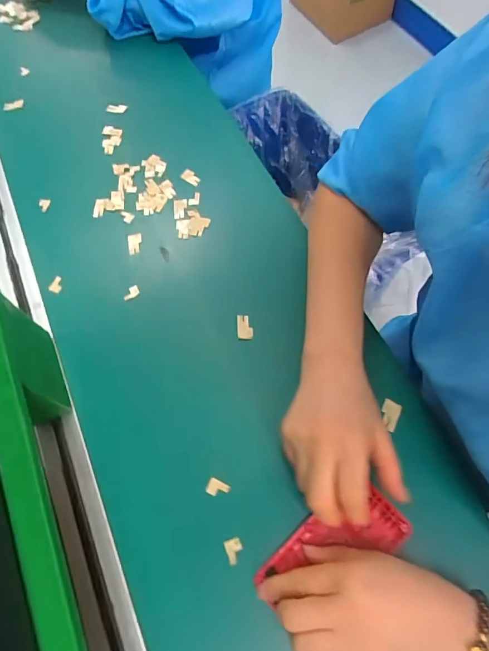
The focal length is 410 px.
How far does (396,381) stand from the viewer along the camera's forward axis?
40.9 cm

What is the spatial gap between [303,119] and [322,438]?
651mm

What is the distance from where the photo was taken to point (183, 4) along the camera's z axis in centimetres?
58.1

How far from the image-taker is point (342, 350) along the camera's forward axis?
1.147ft

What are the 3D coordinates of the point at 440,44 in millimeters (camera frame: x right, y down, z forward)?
(807, -1158, 1704)

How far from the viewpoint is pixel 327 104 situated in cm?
185.4

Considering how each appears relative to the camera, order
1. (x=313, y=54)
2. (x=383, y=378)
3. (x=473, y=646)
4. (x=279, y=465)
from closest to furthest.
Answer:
1. (x=473, y=646)
2. (x=383, y=378)
3. (x=279, y=465)
4. (x=313, y=54)

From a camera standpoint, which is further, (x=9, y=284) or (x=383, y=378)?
(x=9, y=284)

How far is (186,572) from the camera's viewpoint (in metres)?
0.400

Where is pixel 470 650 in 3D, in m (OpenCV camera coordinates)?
(0.139, 0.200, 0.255)

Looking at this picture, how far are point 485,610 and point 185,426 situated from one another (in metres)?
0.311

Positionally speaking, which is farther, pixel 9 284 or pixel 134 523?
pixel 9 284

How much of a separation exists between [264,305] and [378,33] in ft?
5.479

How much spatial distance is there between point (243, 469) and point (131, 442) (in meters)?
0.127

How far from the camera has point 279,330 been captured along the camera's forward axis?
502 millimetres

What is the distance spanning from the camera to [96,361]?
0.459 metres

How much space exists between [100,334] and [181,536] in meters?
0.230

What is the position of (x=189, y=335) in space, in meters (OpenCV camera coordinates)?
(-0.066, 0.012, 0.491)

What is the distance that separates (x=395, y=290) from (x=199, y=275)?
1.198 feet

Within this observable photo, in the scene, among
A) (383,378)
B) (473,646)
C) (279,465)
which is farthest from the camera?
(279,465)

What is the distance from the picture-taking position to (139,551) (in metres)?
0.400

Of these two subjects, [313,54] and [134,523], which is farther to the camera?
[313,54]

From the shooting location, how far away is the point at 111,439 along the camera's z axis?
1.465 feet
